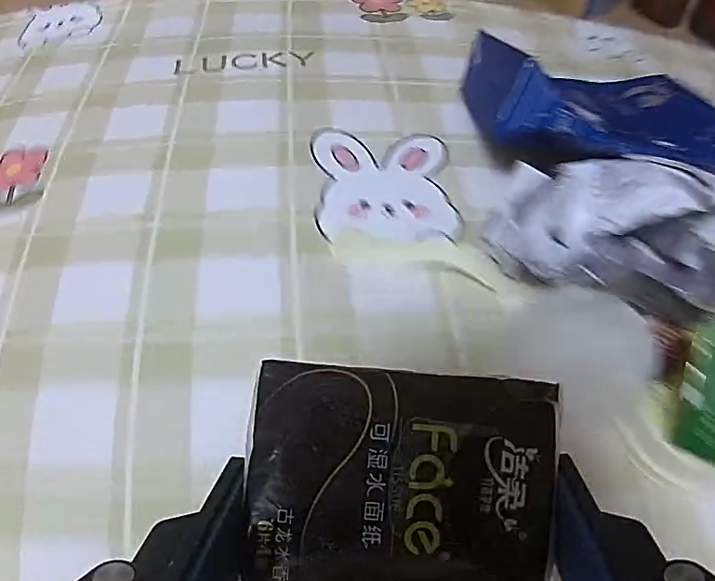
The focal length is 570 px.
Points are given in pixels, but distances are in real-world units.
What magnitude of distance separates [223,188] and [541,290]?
162 millimetres

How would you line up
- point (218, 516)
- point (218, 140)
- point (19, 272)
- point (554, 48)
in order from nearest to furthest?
point (218, 516)
point (19, 272)
point (218, 140)
point (554, 48)

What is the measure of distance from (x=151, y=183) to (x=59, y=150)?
71 mm

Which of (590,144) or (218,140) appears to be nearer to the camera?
(590,144)

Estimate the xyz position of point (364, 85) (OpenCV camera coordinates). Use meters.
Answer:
(0.003, -0.130, 0.347)

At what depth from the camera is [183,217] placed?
26.5 centimetres

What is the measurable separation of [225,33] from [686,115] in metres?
0.313

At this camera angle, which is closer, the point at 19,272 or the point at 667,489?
the point at 667,489

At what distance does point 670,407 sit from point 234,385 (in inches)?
6.81

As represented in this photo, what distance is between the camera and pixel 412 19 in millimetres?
415

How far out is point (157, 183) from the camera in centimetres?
27.7

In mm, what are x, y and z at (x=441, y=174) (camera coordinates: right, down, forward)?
(44, -62, 300)

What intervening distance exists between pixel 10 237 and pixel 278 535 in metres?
0.227

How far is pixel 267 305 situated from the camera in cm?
23.8

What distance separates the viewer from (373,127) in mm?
320

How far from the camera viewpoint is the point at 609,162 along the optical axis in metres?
0.250

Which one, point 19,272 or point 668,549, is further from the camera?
point 19,272

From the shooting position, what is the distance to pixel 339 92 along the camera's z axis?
1.113 ft

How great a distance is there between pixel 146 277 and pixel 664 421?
22.6 centimetres

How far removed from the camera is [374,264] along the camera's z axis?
25.7 centimetres

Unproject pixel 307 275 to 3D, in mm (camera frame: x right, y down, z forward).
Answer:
(-22, -7, 249)

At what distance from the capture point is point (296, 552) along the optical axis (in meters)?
0.102

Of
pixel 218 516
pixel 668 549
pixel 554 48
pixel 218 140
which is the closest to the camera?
pixel 218 516
